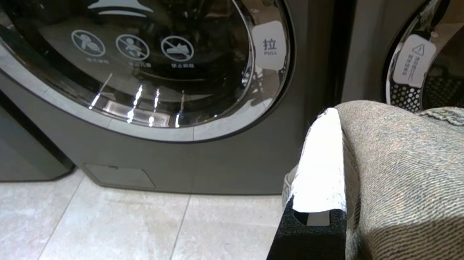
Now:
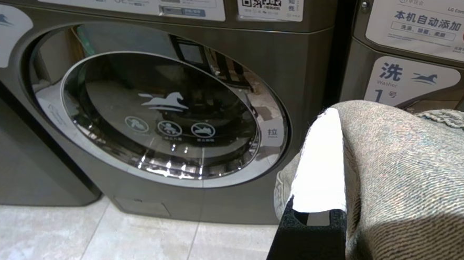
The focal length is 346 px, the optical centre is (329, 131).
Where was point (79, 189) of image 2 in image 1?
[47, 160]
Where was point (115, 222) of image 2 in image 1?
[90, 197]
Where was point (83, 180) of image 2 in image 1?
[49, 149]
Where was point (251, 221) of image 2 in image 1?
[253, 191]
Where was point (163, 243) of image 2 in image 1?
[148, 220]
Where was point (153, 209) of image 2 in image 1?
[133, 179]
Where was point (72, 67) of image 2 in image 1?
out of view
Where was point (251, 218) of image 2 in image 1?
[252, 186]
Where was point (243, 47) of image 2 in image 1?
out of view
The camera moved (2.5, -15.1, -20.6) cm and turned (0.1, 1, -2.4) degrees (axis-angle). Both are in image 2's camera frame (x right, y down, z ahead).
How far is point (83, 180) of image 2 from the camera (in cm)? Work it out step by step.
In image 1: (49, 149)
Lens distortion: small
Without the rotation = (49, 149) rotated by (-0.1, -1, 2.4) degrees = (38, 138)
Parallax in x = 38 - 83 = -45 px
Pixels from centre = 38 - 329 = -291 px
Depth = (focal length * move right - pixels from centre * move ahead) / parallax = (346 * 2.5 - (-291) * (-20.6)) / (-45) = (865 - 5994.6) / (-45) = -5129.6 / (-45) = 114.0 cm
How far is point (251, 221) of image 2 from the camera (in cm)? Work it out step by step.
In image 1: (253, 191)
Lens distortion: small
Without the rotation = (253, 191) rotated by (-0.1, -1, 2.4) degrees = (244, 188)
Parallax in y = 188 - 221 = -33 px
Pixels from centre = 188 - 131 = 57 px
Depth = (focal length * move down - pixels from centre * move ahead) / parallax = (346 * (-15.1) - 57 * (-20.6)) / (-33) = (-5224.6 - (-1174.2)) / (-33) = -4050.4 / (-33) = 122.7 cm
